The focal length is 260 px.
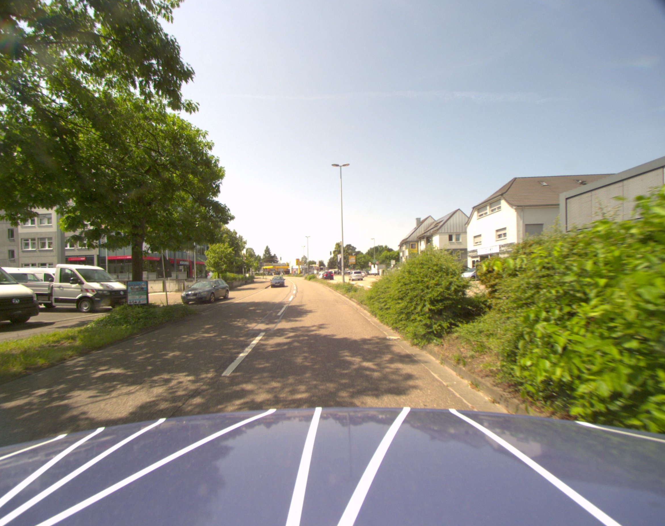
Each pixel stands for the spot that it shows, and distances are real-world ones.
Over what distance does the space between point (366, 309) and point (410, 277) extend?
392cm

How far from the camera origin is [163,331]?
322 inches

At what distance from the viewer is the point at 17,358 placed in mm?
5181

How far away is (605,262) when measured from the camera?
208 cm

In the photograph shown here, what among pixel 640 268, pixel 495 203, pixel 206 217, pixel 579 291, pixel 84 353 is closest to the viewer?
pixel 640 268

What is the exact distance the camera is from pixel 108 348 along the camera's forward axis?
240 inches

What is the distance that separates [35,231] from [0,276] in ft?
133

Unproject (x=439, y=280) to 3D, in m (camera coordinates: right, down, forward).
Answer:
(2.12, 0.36, 5.34)

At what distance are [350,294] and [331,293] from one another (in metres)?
3.83

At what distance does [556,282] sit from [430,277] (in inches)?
127

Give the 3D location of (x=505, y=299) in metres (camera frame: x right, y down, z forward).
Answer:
(2.07, 0.45, 3.24)

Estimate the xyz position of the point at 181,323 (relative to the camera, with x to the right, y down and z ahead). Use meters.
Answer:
(-5.68, 2.27, 9.32)

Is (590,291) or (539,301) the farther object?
(539,301)

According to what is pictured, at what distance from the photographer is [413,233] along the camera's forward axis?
5949 cm

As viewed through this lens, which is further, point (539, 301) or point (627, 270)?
point (539, 301)

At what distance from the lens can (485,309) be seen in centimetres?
551

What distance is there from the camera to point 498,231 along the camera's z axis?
107 ft

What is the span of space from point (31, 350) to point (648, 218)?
9.97 m

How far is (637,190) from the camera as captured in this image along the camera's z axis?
17180mm

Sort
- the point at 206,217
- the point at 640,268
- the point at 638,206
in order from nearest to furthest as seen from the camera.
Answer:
the point at 640,268
the point at 206,217
the point at 638,206

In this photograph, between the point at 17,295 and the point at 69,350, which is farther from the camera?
the point at 17,295

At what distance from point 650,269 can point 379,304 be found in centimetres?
608

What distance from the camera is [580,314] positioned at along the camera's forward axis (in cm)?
207
